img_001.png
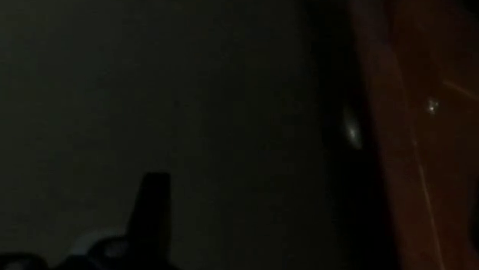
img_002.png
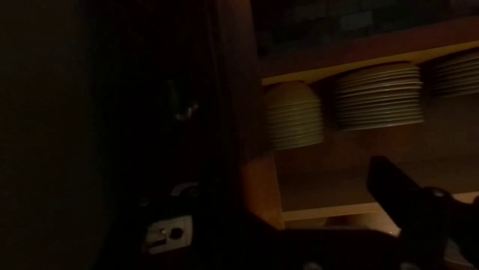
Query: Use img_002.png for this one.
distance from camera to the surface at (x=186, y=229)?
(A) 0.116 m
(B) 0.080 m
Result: A
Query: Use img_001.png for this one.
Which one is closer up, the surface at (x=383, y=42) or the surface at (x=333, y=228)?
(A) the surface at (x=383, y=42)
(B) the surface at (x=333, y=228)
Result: A
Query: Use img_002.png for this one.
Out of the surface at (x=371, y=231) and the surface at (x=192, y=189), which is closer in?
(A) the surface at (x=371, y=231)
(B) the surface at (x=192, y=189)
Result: A
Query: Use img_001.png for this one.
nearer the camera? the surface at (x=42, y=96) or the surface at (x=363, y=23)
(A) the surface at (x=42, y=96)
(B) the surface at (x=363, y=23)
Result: B
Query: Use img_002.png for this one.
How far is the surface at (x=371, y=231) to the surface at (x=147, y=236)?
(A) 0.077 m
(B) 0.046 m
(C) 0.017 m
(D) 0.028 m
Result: A
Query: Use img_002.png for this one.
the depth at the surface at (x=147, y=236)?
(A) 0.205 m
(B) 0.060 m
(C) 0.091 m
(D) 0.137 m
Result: C
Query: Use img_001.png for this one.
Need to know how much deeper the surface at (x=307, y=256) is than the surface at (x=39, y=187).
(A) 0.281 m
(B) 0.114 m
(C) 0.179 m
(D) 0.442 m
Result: B
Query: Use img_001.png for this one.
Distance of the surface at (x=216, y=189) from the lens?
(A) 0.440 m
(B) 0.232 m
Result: A
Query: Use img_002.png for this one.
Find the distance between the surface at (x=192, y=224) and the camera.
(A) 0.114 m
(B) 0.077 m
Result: A
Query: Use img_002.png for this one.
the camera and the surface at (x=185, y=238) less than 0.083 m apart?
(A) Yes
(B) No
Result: B
